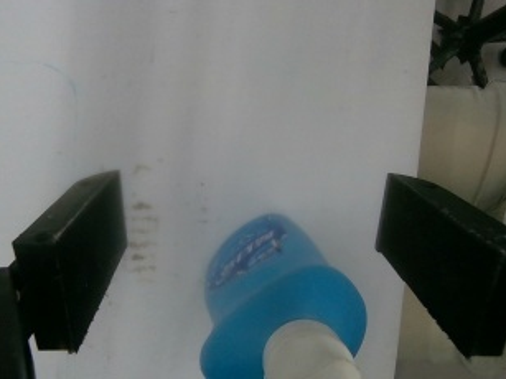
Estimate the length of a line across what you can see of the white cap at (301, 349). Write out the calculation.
True span ~ 3.1 cm
Edges: (264, 349), (348, 349)
Apparent span = 348 - 264 = 84 px
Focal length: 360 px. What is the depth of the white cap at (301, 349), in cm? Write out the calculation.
Distance = focal length * true span / apparent span = 360 * 3.1 / 84 = 13.3 cm
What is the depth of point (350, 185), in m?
0.312
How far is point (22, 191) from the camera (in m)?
0.312
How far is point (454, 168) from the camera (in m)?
0.433
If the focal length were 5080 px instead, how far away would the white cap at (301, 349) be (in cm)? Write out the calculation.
Distance = focal length * true span / apparent span = 5080 * 3.1 / 84 = 187.5 cm
